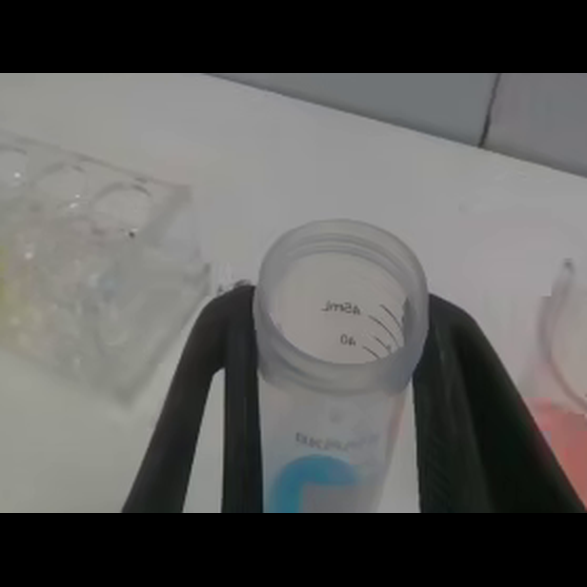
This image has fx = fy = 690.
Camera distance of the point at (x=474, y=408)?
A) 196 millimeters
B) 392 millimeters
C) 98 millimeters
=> C
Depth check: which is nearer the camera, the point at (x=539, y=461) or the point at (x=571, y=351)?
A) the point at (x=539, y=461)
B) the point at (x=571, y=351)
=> A
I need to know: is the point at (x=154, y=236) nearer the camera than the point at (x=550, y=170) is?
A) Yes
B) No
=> A
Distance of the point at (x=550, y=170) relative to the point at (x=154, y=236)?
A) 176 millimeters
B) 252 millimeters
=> B
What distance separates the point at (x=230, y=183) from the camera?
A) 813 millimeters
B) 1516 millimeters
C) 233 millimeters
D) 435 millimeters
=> D
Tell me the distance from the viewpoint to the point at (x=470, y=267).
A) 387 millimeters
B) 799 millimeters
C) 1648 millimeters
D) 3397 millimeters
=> A
